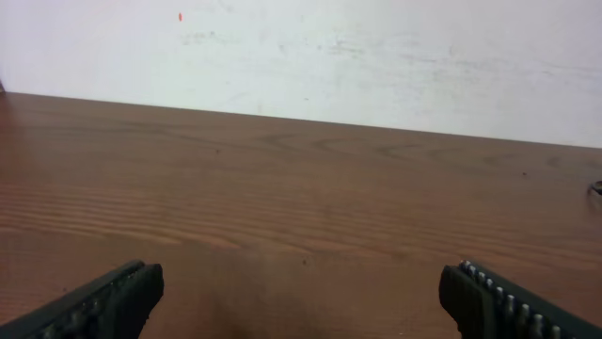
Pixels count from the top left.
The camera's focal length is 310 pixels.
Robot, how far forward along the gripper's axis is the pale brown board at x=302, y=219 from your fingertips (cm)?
23.0 cm.
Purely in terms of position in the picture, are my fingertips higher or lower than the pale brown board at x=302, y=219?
Lower.
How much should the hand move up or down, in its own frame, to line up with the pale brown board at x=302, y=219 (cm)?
Down: 14.0 cm.
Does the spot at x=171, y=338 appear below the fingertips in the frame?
Yes.
